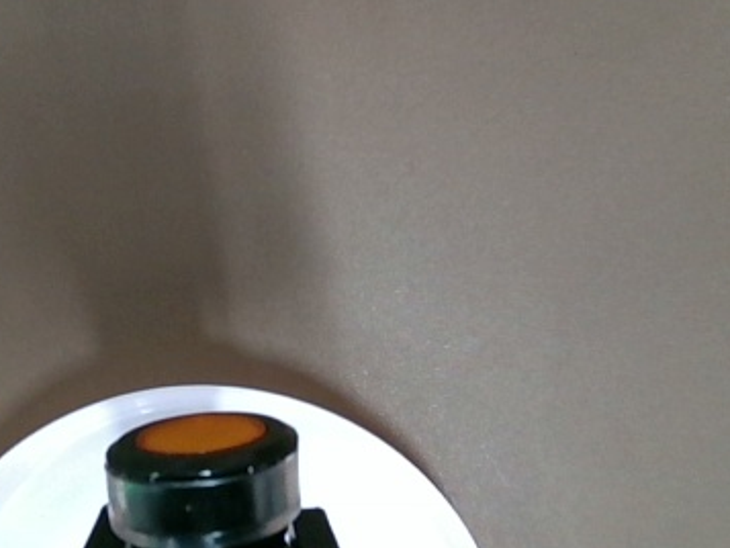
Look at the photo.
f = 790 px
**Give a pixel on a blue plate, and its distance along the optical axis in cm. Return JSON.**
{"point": null, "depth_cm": null}

**Please tell me the depth of the orange switch located at (199, 487) as seen from the camera. Answer in cm. Return JSON.**
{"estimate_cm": 12.9}

